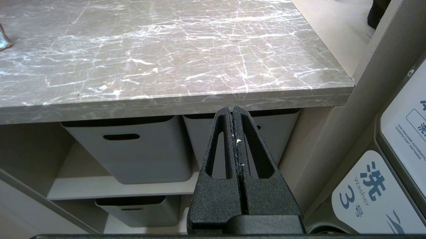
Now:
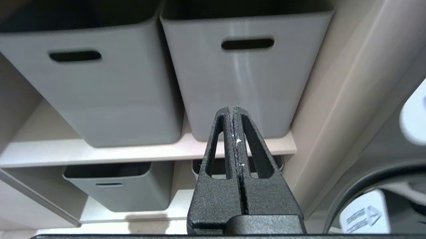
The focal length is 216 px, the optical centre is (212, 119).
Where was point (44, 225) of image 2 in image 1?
out of view
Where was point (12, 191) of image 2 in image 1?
[56, 216]
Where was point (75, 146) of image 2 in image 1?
[109, 184]
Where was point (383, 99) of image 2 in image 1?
[333, 168]
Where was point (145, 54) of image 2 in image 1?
[170, 135]
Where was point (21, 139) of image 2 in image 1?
[63, 175]
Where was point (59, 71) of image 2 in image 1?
[108, 144]
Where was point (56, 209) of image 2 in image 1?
[86, 228]
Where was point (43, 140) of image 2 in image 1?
[82, 177]
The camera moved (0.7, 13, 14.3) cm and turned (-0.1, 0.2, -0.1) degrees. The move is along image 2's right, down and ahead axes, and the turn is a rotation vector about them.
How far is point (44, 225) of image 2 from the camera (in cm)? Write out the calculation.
Match in image 1: out of view, so can't triangulate
Depth by eye ≈ 78.0 cm
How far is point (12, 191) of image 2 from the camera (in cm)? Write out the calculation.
Match in image 1: (56, 216)
Lens distortion: small
With the camera's turn undone = (56, 216) rotated by (0.1, -0.2, 0.1) degrees = (55, 216)
Parallax in x = 55 − 12 = 43 px
Pixels from centre = 55 − 212 = -157 px
Depth = (focal length × move right − pixels from centre × move ahead) ÷ parallax = (216 × 0.7 − (-157) × 14.3) ÷ 43 = (151.2 − (-2245.1)) ÷ 43 = 2396.3 ÷ 43 = 55.7 cm
